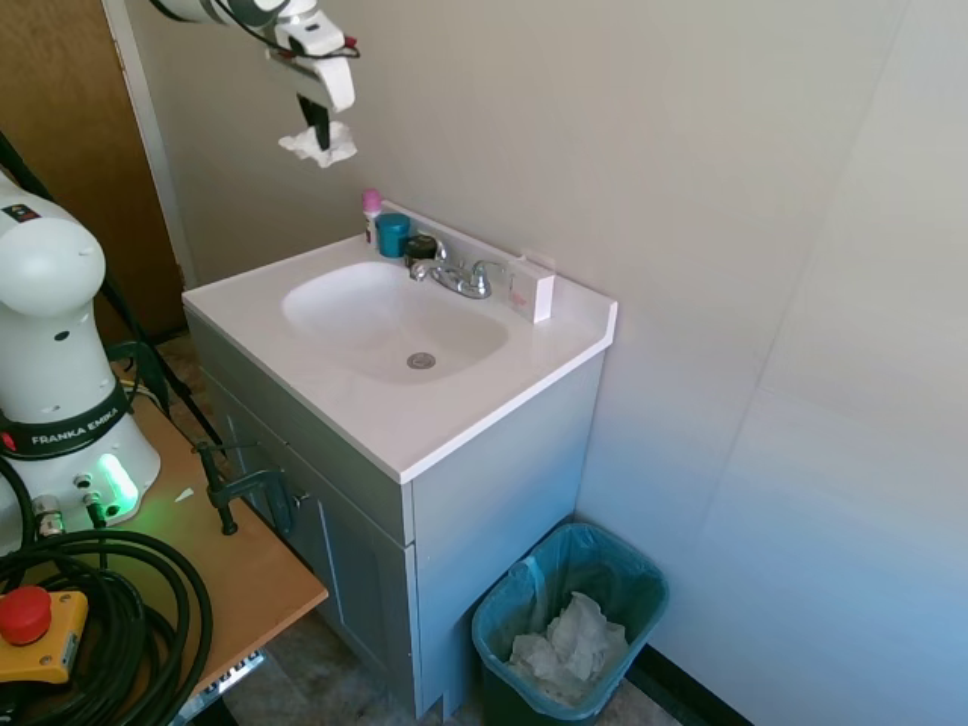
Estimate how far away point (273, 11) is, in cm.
76.2
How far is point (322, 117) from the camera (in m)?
0.965
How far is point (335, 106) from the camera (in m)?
0.882
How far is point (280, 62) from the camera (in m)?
0.926
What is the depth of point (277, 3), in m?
0.766
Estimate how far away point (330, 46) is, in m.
0.836
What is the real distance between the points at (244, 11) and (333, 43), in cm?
13.2
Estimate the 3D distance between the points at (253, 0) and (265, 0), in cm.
1.9
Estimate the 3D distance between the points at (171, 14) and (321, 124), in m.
0.247
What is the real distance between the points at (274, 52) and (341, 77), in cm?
15.2
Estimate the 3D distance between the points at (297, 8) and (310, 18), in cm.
2.3
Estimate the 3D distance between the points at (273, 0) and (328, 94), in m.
0.137
